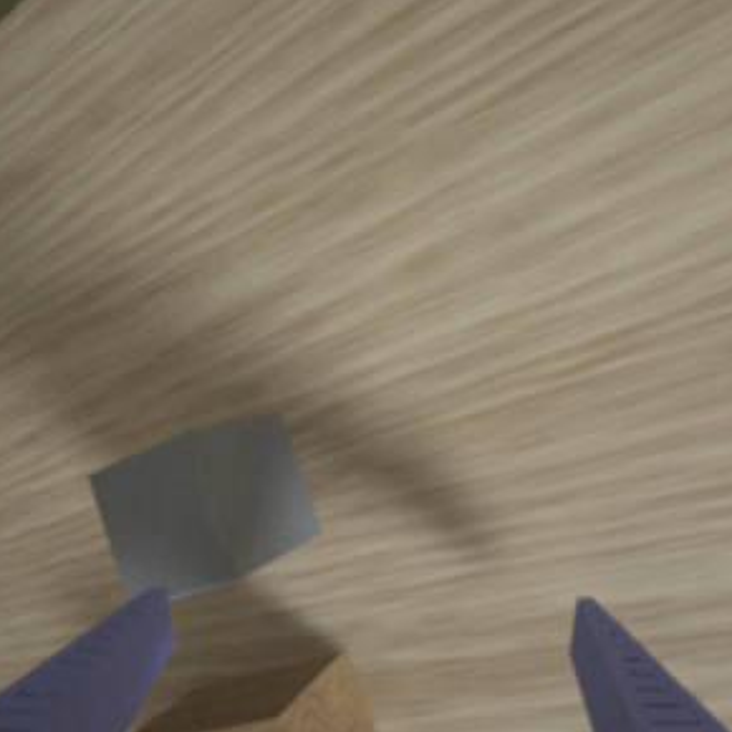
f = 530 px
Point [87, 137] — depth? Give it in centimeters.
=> Roughly 22.3 centimeters.
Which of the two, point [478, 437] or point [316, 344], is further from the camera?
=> Point [316, 344].
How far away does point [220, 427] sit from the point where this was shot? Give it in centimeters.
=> 15.5 centimeters.
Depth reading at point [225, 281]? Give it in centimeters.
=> About 19.2 centimeters.
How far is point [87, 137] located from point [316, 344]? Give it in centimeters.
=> The distance is about 12.8 centimeters.
